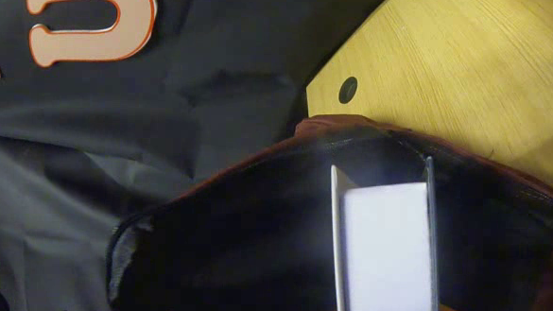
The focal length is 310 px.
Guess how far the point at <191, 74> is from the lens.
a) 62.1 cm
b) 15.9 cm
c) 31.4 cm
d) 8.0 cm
a)
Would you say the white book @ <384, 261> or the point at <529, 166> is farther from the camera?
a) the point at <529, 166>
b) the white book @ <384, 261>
a)
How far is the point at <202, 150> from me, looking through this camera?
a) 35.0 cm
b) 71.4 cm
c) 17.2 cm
b)
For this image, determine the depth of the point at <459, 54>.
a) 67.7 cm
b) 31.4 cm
b)
